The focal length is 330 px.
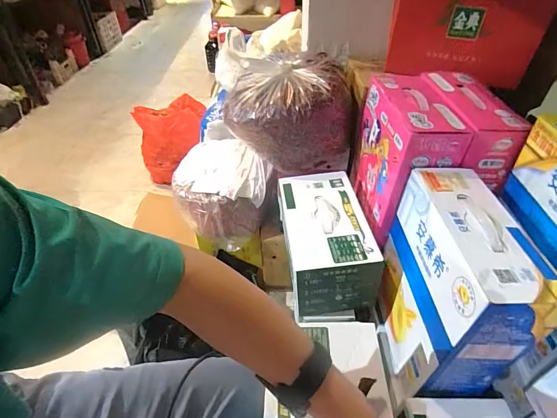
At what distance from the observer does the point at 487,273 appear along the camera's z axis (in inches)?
15.53

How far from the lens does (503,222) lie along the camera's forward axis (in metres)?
0.466

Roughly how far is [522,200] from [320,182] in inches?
14.76

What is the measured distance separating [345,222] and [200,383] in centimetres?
38.2

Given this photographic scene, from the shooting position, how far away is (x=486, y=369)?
0.474 meters

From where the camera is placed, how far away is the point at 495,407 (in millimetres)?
505

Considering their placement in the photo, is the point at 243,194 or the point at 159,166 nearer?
the point at 243,194

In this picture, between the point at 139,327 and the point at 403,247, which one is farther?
the point at 139,327

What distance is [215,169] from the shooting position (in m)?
1.077

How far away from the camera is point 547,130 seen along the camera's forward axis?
483mm

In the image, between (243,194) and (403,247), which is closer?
(403,247)

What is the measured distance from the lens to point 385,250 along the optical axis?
678 mm

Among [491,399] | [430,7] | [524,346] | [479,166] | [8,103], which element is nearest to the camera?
[524,346]

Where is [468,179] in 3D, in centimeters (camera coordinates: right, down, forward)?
(31.0, -4.9, 53.9)

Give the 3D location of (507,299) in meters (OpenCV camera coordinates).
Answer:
(0.254, 0.100, 0.366)

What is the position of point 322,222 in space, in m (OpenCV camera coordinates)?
(0.087, 0.027, 0.658)

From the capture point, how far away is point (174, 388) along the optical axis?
1.494 feet

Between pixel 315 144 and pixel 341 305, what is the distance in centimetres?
35.5

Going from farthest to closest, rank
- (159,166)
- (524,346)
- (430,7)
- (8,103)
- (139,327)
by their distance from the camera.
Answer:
1. (8,103)
2. (159,166)
3. (139,327)
4. (430,7)
5. (524,346)

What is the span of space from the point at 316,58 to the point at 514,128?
48.5 cm

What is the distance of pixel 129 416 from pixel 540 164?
0.679 meters

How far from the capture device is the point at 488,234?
17.46 inches

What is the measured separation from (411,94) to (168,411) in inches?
26.40
